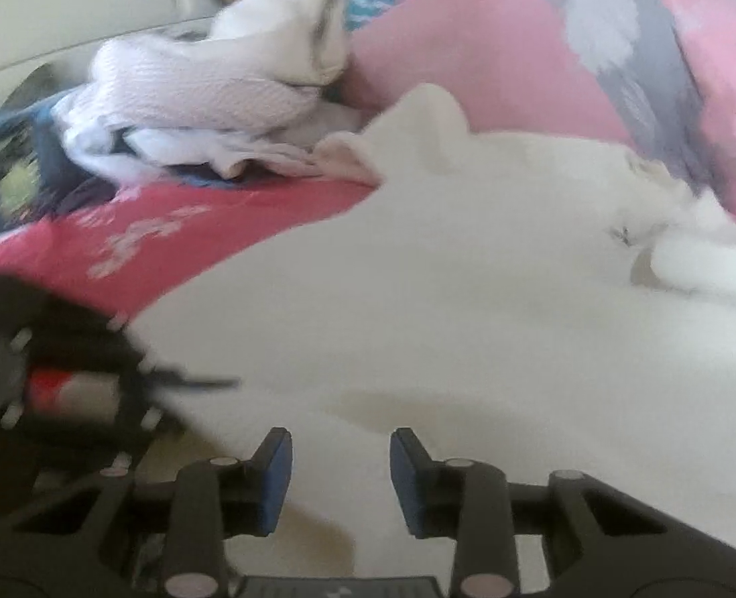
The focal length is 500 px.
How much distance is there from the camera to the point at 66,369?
7.40 inches

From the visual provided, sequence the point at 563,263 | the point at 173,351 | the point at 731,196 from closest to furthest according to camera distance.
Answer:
the point at 173,351
the point at 563,263
the point at 731,196

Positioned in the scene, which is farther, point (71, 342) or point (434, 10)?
point (434, 10)

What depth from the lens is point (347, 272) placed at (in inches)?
12.84

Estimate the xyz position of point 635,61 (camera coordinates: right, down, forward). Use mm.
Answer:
(293, -260, 443)

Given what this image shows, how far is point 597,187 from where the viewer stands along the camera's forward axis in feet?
1.450

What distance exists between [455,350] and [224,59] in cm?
49.5

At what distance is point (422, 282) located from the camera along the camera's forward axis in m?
0.315

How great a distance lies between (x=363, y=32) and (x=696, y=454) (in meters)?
0.583

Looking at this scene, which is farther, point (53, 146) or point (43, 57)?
point (43, 57)

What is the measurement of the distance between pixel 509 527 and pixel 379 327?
20.6 centimetres

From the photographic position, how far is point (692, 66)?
413mm

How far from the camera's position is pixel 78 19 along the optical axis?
0.882 metres

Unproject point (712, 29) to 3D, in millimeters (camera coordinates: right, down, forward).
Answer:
(362, -285, 371)

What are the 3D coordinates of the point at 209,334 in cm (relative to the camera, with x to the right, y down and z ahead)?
(-9.2, 2.0, 28.0)

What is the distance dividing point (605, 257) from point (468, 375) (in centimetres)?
16.9

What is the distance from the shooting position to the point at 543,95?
0.495 metres

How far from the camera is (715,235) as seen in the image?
327 mm

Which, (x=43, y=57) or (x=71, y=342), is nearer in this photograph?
(x=71, y=342)

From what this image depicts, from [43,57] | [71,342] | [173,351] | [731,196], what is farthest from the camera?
[43,57]

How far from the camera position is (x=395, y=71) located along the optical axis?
570 mm

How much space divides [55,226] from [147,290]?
0.737 ft
